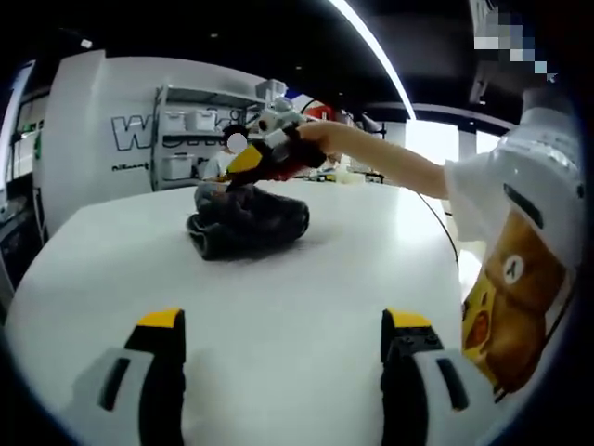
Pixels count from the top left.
Estimate how far from the lens the round white table seen at [306, 307] is.
=> I'd say 18.5 centimetres.
Depth estimate for the dark grey towel seen at [246, 223], please.
=> 26.8 centimetres, roughly.
what is distance of the point at [131, 184] to the camera
=> Around 169.0 centimetres.
What is the distance between the camera and the point at [433, 355]?
=> It's about 5.0 centimetres away.
